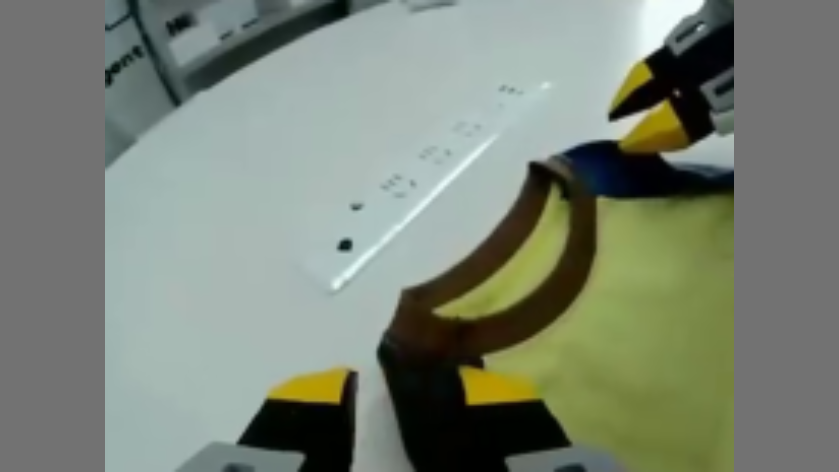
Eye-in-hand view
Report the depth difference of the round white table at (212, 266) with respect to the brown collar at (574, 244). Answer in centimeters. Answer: 4.5
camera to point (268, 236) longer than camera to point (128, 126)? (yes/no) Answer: No
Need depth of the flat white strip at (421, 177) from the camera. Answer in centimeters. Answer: 24.5
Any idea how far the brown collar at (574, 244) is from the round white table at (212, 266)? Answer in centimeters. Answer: 24.5
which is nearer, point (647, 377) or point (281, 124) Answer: point (647, 377)
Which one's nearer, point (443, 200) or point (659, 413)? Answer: point (659, 413)
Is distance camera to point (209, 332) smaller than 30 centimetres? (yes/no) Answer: Yes
